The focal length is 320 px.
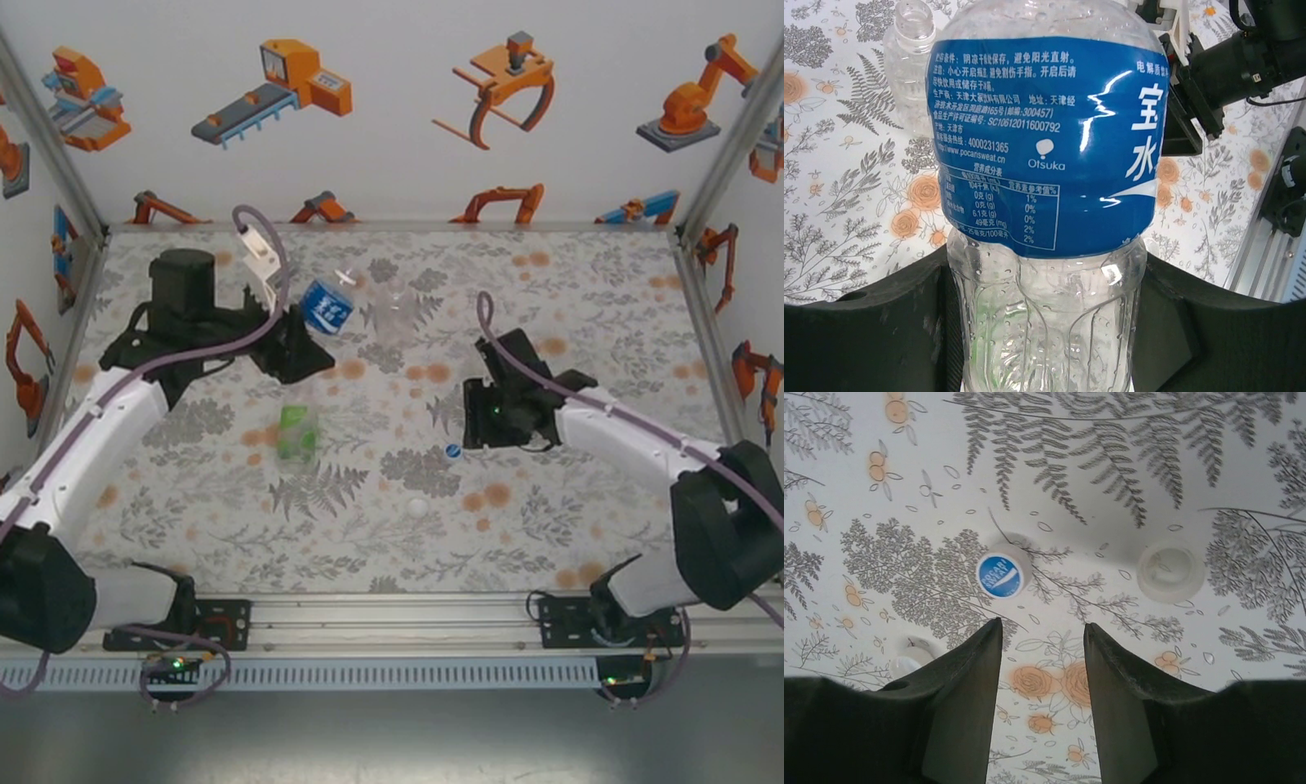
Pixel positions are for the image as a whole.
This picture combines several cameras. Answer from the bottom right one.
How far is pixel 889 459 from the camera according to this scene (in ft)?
0.595

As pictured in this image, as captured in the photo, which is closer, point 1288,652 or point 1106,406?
point 1106,406

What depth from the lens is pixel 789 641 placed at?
266mm

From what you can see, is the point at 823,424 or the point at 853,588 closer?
the point at 823,424

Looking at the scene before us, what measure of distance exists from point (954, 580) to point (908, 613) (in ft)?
0.159

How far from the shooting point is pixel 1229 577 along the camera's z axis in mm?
166

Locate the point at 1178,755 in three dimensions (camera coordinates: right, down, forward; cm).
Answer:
(2.1, 2.7, 5.1)

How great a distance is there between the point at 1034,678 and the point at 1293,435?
191mm

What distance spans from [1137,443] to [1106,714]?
0.123 meters

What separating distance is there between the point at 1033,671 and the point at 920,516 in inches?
4.86

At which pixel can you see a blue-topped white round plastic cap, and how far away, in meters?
(1000,574), 0.178 meters

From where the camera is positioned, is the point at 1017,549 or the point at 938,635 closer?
the point at 1017,549

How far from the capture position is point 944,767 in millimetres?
71

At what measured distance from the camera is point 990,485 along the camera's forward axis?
0.175 metres

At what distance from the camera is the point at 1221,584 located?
168 mm

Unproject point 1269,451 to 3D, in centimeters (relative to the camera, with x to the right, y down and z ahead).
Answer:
(9.8, -6.0, 14.0)

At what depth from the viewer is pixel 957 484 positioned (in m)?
0.178

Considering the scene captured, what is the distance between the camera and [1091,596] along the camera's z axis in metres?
0.188
